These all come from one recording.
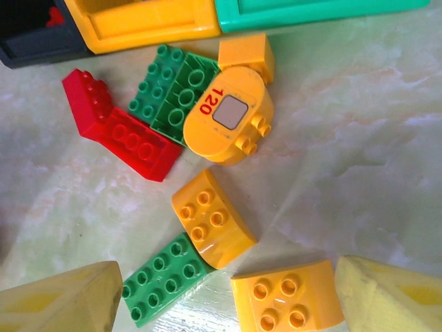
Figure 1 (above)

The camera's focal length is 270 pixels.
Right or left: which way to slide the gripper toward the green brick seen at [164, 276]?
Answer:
left
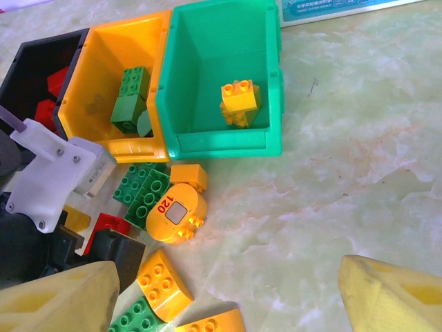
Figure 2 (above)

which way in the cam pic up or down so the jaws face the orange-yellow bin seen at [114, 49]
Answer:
up
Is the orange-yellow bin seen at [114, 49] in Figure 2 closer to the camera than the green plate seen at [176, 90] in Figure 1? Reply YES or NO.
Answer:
NO.
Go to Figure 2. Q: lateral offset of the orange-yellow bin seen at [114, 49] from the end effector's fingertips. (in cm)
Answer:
15.3 to the left
